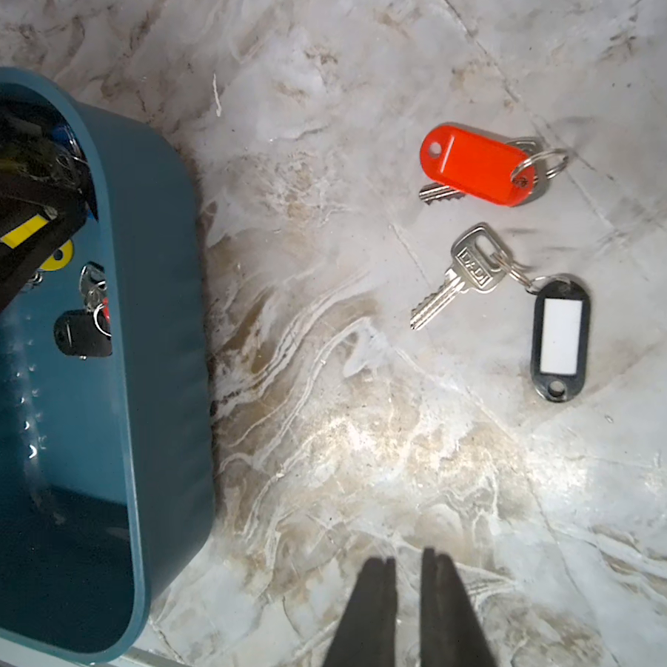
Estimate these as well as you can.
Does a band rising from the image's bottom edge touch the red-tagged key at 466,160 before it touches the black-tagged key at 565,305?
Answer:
no
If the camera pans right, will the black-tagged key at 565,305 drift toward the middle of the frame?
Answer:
yes
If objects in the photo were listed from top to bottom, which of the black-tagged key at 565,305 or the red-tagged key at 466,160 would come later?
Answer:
the black-tagged key
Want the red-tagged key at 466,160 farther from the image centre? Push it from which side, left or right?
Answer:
left
